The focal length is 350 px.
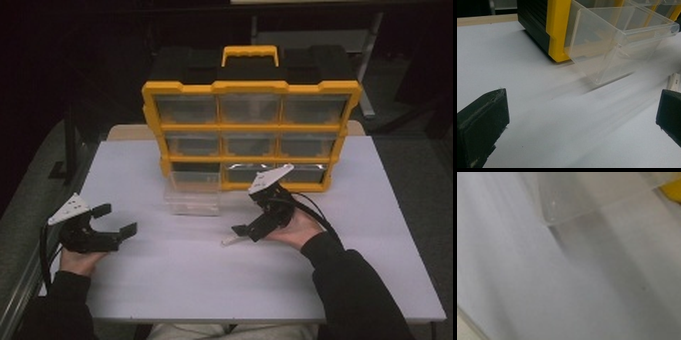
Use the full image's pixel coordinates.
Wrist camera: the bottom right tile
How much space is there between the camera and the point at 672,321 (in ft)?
0.57

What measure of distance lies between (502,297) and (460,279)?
25 mm

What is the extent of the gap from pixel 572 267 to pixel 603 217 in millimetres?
37

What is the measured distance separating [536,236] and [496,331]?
0.06 meters

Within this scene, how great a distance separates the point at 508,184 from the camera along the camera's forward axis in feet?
0.70

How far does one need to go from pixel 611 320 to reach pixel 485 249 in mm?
75

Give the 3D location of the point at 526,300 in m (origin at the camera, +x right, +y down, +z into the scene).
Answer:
(-0.022, 0.022, 0.174)

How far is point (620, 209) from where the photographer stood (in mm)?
208

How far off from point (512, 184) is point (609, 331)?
0.11 m

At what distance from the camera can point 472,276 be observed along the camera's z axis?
0.18 metres

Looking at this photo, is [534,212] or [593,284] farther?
[534,212]

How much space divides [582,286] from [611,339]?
2.9 centimetres

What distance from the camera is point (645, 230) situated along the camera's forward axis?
20.1 centimetres

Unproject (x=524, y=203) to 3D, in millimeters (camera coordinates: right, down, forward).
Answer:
(-27, -31, 206)

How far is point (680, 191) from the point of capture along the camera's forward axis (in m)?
0.20

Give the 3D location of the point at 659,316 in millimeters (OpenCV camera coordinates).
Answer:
(42, 29, 176)

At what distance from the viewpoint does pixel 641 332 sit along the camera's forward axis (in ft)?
0.56

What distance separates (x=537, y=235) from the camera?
195 mm

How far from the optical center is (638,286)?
0.18 metres
